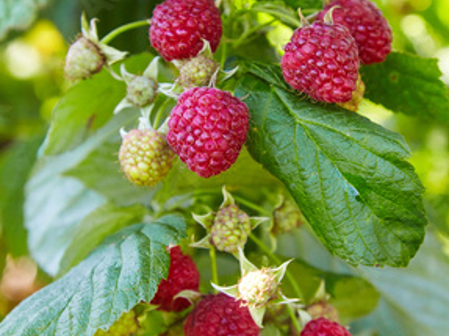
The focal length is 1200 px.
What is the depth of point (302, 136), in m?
0.282
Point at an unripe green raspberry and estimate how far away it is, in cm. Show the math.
Position in the image: (146, 157)
Edges: (138, 128), (154, 185)
Size in pixels = sqrt((154 - 138)^2 + (185 - 128)^2) = 59 px
Actual size ≈ 1.4 cm
Depth = focal length * actual size / size in pixels = 1200 * 1.4 / 59 = 28.5 cm
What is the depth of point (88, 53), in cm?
30.8
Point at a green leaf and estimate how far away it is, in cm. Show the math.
Position in the image: (337, 171)
Edges: (244, 75), (415, 252)
Size in pixels = sqrt((415 - 244)^2 + (252 - 75)^2) = 246 px
Actual size ≈ 5.7 cm
Depth = focal length * actual size / size in pixels = 1200 * 5.7 / 246 = 27.8 cm
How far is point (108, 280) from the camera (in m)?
0.281
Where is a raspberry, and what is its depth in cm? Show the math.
Position in the image: (208, 130)
Edges: (205, 177), (210, 88)
Size in pixels = sqrt((210 - 205)^2 + (177 - 88)^2) = 89 px
Actual size ≈ 2.0 cm
Depth = focal length * actual size / size in pixels = 1200 * 2.0 / 89 = 27.0 cm
